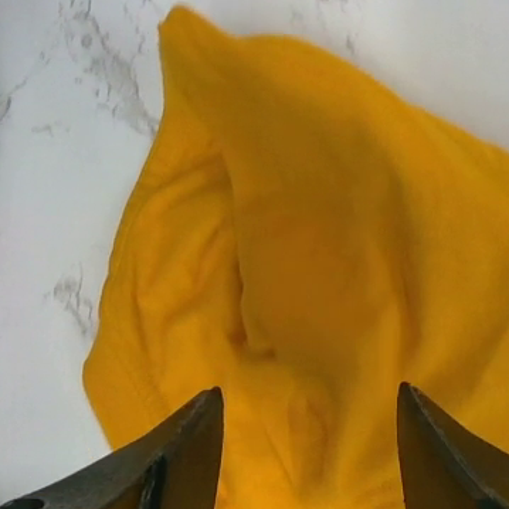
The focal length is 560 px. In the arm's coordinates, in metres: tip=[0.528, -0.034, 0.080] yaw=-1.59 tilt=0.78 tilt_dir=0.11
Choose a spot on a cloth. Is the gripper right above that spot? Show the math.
Cloth: pixel (326, 247)
Where the gripper would land: (322, 375)
Gap right in the image ≈ 0.002 m
Gap up in the image ≈ 0.042 m
Image right, in the arm's axes = (cos(yaw), sin(yaw)) = (cos(-1.59), sin(-1.59)) = (-0.019, -1.000)
Image up, in the arm's axes = (-sin(yaw), cos(yaw)) = (1.000, -0.019)
Move = gap right × image right + gap up × image up = 0.002 × (-0.019, -1.000) + 0.042 × (1.000, -0.019) = (0.042, -0.003) m
New position = tip + move = (0.528, -0.034) + (0.042, -0.003) = (0.570, -0.037) m
Distance to move = √(0.042² + (-0.003)²) = 0.042 m
Lined up (within 0.02 m)? 0.042 ≥ 0.02, so no
